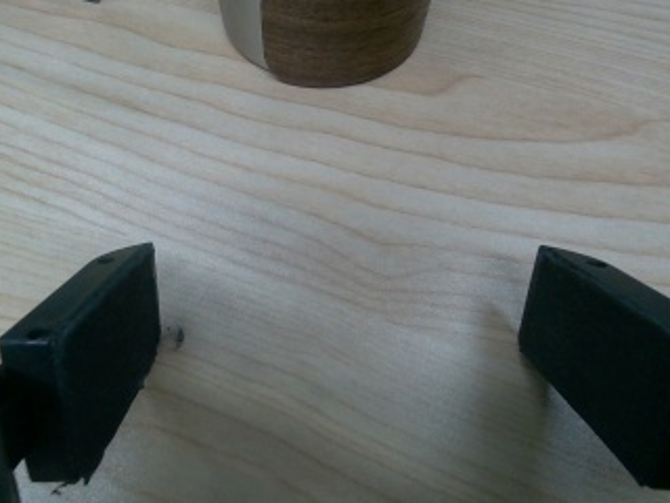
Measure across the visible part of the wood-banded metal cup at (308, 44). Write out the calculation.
True size ~ 5.7 cm
Opposite edges: (233, 44), (417, 44)
Apparent size = 417 - 233 = 184 px
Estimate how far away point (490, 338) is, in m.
0.103
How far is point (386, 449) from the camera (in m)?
0.093
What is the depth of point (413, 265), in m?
0.112
